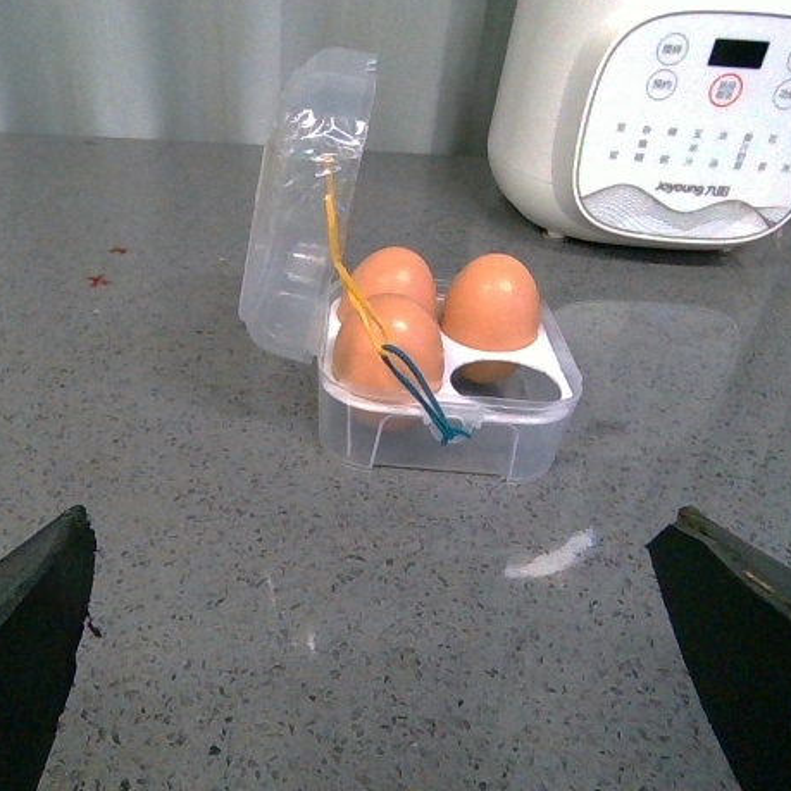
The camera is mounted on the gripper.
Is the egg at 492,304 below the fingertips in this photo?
No
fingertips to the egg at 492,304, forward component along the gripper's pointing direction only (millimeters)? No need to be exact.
183 mm
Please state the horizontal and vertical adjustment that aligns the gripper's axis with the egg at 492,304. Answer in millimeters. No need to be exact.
Right: 65 mm; down: 41 mm
